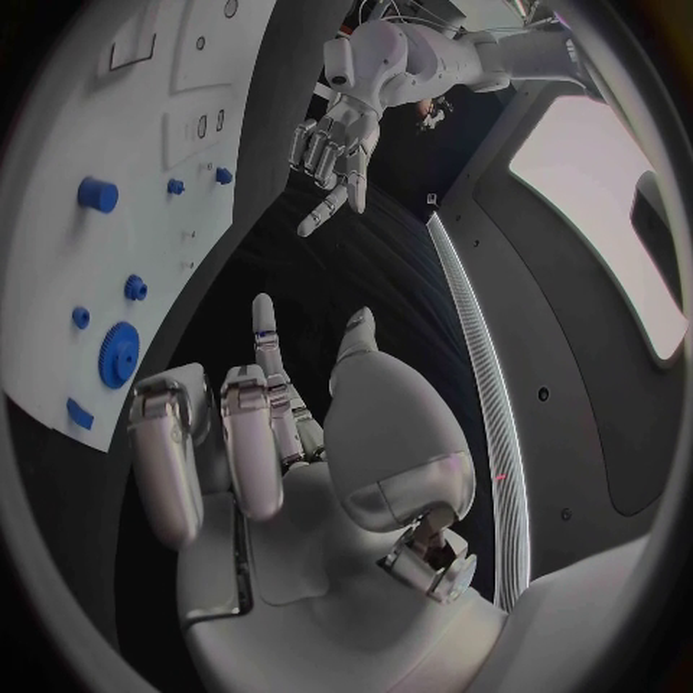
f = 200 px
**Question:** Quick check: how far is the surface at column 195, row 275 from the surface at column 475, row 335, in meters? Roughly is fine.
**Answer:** 1.80 m

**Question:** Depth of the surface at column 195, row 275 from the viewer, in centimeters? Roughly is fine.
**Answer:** 27 cm

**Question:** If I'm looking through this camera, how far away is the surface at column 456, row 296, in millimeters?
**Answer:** 1743 mm

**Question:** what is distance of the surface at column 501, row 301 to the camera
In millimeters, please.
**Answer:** 1288 mm

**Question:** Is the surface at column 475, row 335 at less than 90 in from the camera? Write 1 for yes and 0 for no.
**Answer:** 1

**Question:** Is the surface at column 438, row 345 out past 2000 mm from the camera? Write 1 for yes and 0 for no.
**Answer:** 0

